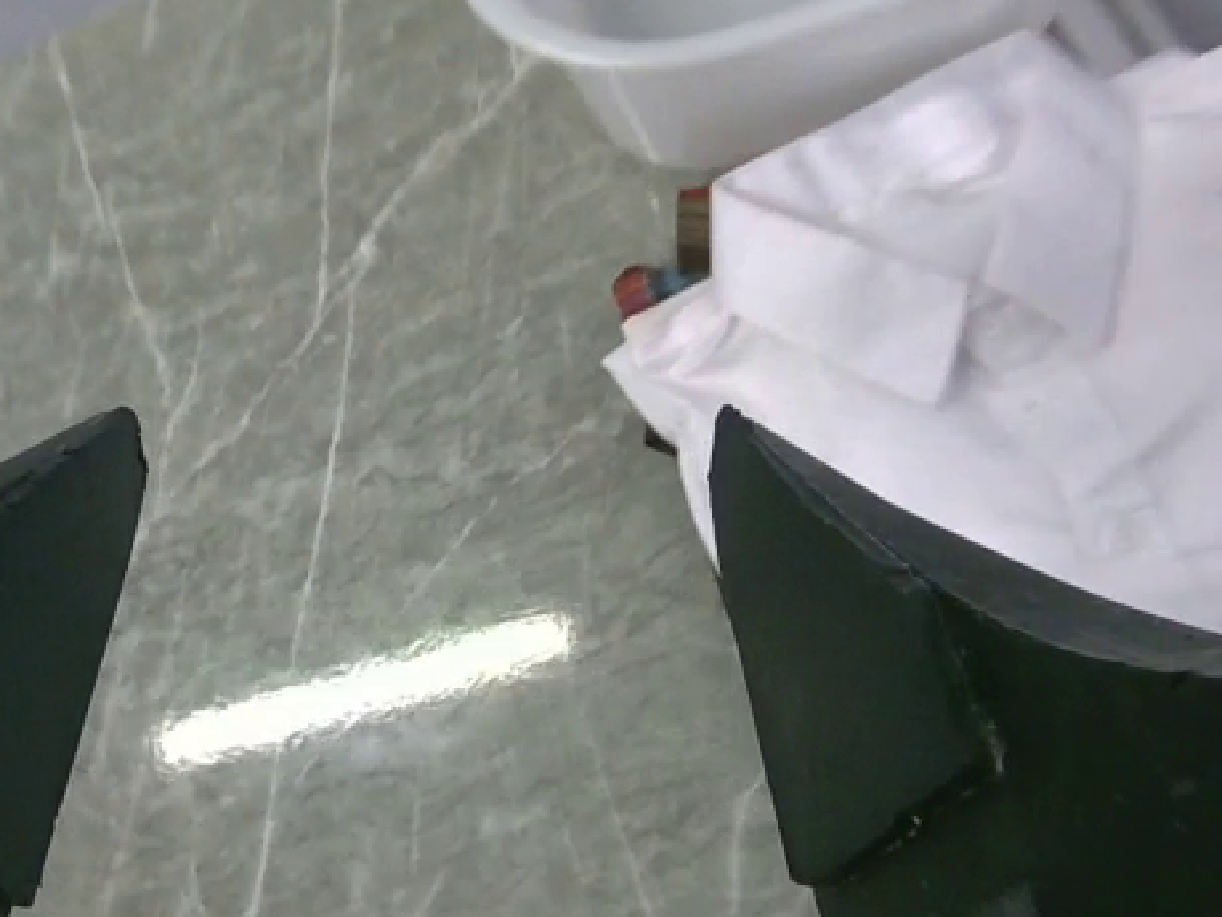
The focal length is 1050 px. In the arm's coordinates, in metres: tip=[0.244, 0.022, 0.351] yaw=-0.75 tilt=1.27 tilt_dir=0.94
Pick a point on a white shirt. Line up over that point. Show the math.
White shirt: pixel (1000, 291)
Where the gripper would land: (738, 624)
Error right in the image ≈ 0.116 m
Error up in the image ≈ 0.111 m
Image right, in the arm's axes = (cos(yaw), sin(yaw)) = (cos(-0.75), sin(-0.75)) = (0.732, -0.682)
Image up, in the arm's axes = (-sin(yaw), cos(yaw)) = (0.682, 0.732)
Move = error right * image right + error up * image up = 0.116 * (0.732, -0.682) + 0.111 * (0.682, 0.732) = (0.161, 0.002) m
New position = tip + move = (0.244, 0.022) + (0.161, 0.002) = (0.405, 0.024) m
Length of the move = sqrt(0.161^2 + 0.002^2) = 0.161 m
Already lined up (within 0.02 m)? 0.161 >= 0.02, so no
